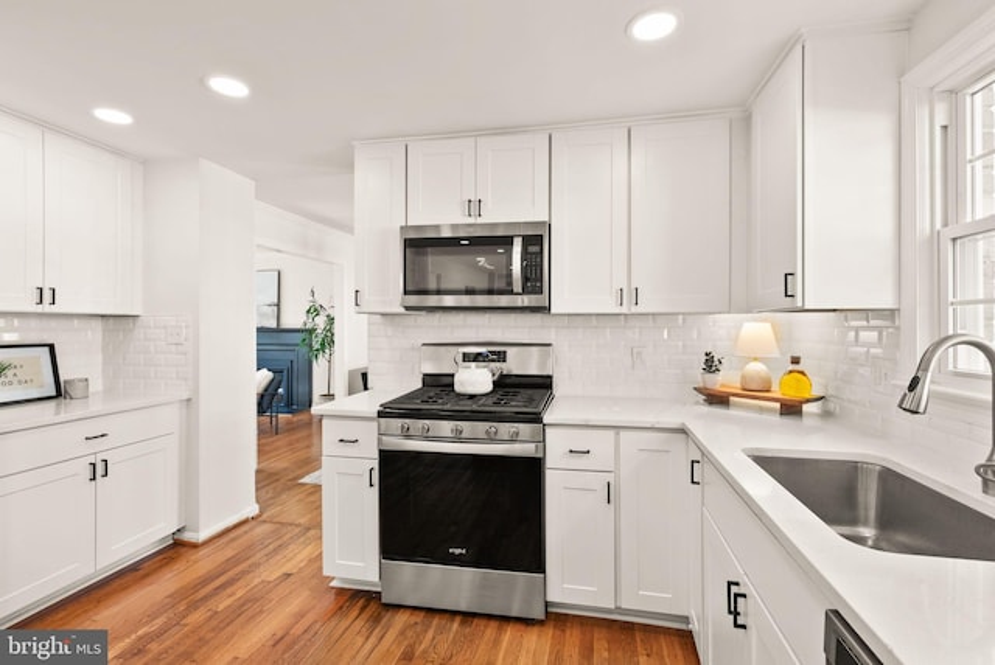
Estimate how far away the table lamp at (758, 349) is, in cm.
245.5
